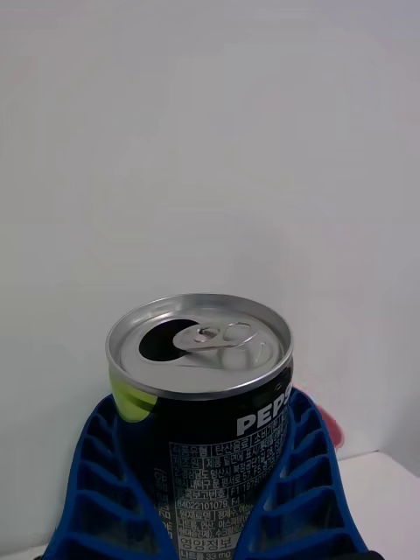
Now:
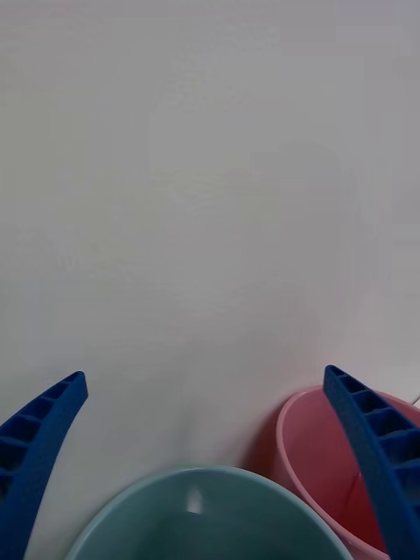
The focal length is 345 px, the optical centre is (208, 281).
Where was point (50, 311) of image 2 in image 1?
[147, 278]
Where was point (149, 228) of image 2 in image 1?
[191, 258]
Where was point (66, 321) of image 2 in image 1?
[151, 284]
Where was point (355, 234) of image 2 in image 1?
[292, 295]
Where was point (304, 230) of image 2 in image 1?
[261, 282]
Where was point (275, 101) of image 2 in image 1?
[253, 221]
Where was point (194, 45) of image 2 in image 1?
[224, 197]
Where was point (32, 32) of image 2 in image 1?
[174, 188]
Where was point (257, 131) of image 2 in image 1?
[244, 231]
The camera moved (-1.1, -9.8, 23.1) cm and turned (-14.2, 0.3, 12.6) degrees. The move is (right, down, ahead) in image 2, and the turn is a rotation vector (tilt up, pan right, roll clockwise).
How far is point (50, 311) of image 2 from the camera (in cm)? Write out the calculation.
Match in image 1: (147, 278)
Lens distortion: small
Without the rotation = (147, 278) rotated by (14.2, -0.3, -12.6) degrees = (135, 205)
Disparity in y = 205 − 311 = -106 px
Pixels from centre = 205 − 281 = -76 px
Depth = (focal length × move down − pixels from centre × move ahead) / disparity = (345 × (-9.8) − (-76) × 23.1) / (-106) = (-3381 − (-1755.6)) / (-106) = -1625.4 / (-106) = 15.3 cm
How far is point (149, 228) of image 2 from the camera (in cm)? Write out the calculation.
Match in image 1: (191, 258)
Lens distortion: small
Without the rotation = (191, 258) rotated by (14.2, -0.3, -12.6) degrees = (174, 174)
Disparity in y = 174 − 228 = -54 px
Pixels from centre = 174 − 281 = -107 px
Depth = (focal length × move down − pixels from centre × move ahead) / disparity = (345 × (-9.8) − (-107) × 23.1) / (-54) = (-3381 − (-2471.7)) / (-54) = -909.3 / (-54) = 16.8 cm
